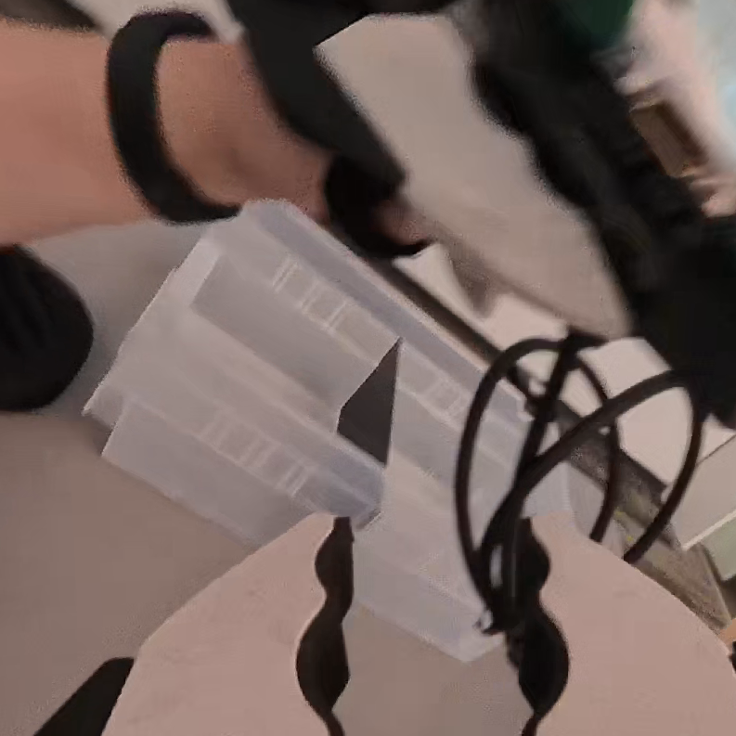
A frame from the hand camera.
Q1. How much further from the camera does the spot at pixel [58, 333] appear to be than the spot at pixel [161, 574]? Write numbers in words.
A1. sixty-six millimetres

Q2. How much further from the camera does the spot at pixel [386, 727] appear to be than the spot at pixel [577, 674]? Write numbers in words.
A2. three hundred eleven millimetres

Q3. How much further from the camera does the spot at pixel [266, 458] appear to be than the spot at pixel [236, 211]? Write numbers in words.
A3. ninety millimetres

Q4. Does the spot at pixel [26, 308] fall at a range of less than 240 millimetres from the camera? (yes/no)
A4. no

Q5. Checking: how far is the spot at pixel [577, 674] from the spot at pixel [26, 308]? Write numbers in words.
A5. four hundred twenty millimetres

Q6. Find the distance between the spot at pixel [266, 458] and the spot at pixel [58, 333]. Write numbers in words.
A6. one hundred thirty-six millimetres

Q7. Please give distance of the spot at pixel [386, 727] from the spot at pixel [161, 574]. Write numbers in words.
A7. one hundred fifty-one millimetres

